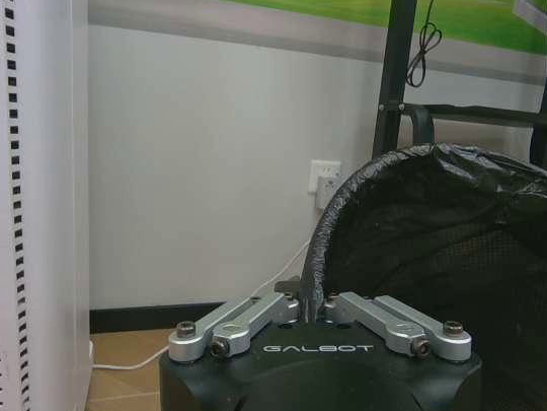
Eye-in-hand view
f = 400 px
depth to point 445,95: 108 cm
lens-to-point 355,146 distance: 104 cm
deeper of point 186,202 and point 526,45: point 526,45
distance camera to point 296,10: 91 cm
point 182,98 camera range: 89 cm
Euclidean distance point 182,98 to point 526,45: 98 cm
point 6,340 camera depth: 40 cm
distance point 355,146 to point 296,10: 36 cm
